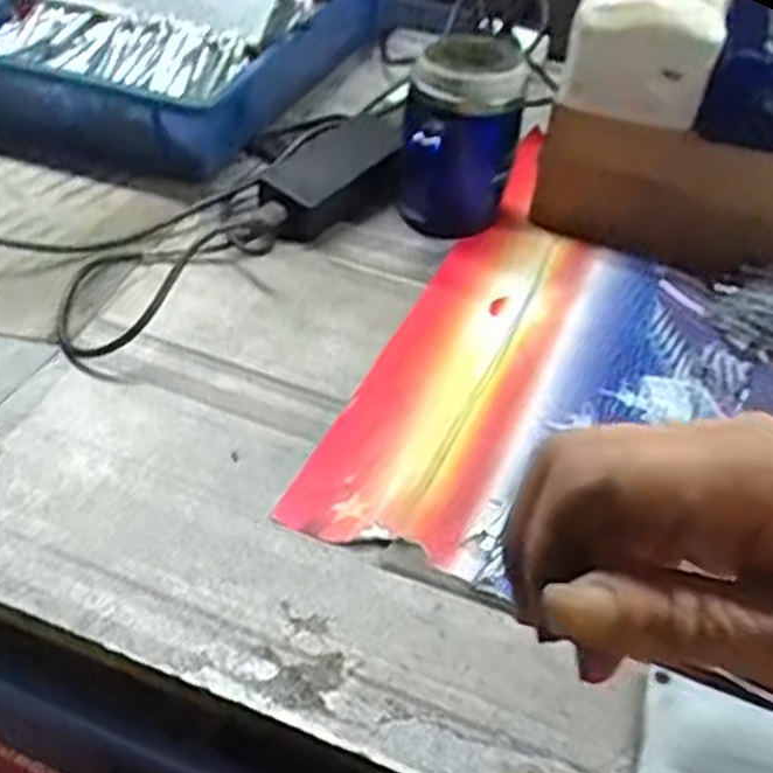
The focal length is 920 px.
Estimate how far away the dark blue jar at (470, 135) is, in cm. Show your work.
Edge pixels: (476, 32), (444, 238)
True span ≈ 15.8 cm
Apparent span = sqrt((476 - 444)^2 + (238 - 32)^2) = 208 px
Distance from the camera = focal length * true span / apparent span = 920 * 15.8 / 208 = 69.9 cm
